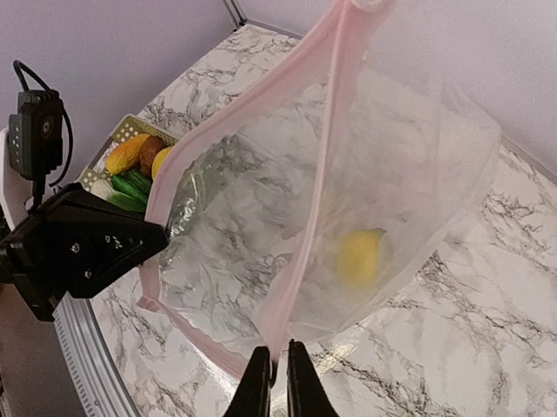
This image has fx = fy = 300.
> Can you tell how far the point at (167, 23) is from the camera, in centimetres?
That's 67.4 centimetres.
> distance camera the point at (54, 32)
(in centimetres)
The depth is 49.5 centimetres.
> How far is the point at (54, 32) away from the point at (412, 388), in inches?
They're about 37.2 inches apart.
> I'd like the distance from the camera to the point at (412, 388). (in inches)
Maybe 11.0 inches.
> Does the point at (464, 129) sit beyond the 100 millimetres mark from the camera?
Yep
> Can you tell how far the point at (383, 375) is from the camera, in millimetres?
300 millimetres from the camera.
